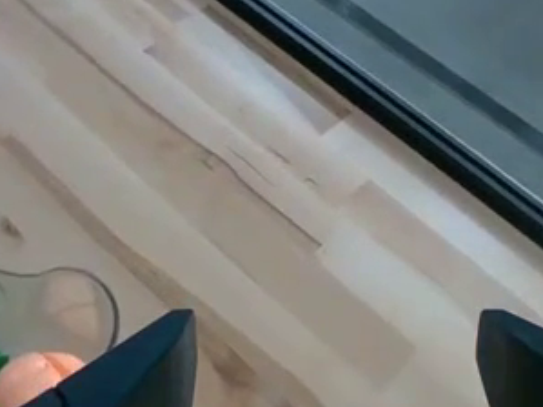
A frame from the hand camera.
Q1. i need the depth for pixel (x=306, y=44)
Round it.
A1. ~0.52 meters.

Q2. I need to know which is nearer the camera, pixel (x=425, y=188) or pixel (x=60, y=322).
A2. Pixel (x=60, y=322).

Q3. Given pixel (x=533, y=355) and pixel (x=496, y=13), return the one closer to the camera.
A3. Pixel (x=533, y=355).

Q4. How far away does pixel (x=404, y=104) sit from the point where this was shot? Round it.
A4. ~0.50 meters.

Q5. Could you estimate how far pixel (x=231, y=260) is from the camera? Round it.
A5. ~0.41 meters.

